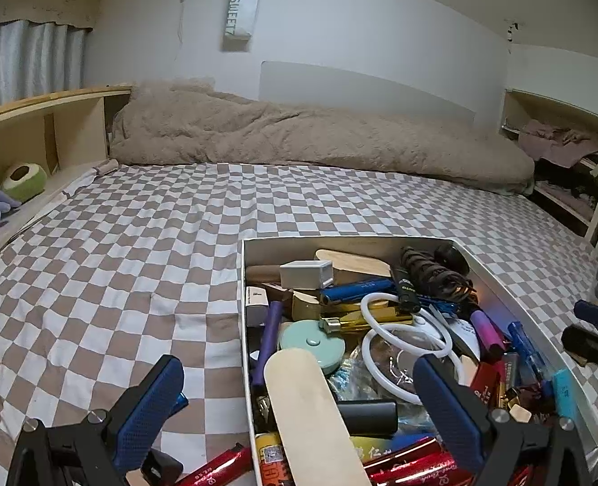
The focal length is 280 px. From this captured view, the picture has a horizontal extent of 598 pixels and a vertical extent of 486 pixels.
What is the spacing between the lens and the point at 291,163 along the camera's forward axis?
37.35 inches

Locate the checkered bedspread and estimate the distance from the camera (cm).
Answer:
(119,284), 33.5 cm

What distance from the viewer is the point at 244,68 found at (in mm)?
1034

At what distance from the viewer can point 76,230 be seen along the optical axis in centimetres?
43.5

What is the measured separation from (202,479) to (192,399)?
0.278ft

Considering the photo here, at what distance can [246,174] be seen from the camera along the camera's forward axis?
809mm

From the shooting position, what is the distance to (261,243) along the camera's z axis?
0.890 feet

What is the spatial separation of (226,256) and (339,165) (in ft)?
2.201

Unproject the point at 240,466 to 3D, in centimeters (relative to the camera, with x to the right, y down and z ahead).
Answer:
(-4.6, 17.3, 16.1)

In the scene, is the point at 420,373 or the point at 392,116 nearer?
the point at 420,373

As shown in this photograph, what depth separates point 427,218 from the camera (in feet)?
2.181

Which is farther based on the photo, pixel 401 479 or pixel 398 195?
pixel 398 195

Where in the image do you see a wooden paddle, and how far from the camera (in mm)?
(321, 442), 109 mm

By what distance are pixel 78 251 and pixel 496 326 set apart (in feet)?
2.026

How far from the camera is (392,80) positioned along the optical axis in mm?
1128

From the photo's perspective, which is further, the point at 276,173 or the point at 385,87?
the point at 385,87

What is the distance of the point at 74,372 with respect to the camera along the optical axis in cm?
19.3

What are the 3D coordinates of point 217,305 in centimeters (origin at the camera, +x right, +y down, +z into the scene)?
(-10.4, 7.8, 33.5)

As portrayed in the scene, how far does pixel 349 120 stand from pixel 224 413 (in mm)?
1081
